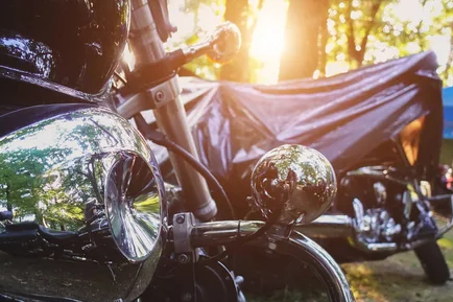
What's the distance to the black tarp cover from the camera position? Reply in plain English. The range from the camera to the black tarp cover is 3.41m.
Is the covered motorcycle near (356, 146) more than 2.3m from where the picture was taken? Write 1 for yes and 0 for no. 1
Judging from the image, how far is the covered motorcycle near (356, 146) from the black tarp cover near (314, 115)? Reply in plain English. In the real scene, the covered motorcycle near (356, 146) and the black tarp cover near (314, 115) are separated by 0.23m, point to point.
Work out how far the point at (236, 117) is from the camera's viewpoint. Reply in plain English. The z-distance from the camera to the point at (236, 117) is 3.47m.
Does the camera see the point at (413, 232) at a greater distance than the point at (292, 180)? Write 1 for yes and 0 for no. 1
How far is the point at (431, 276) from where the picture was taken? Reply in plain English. The camera sees the point at (431, 276) at a depth of 4.13m.
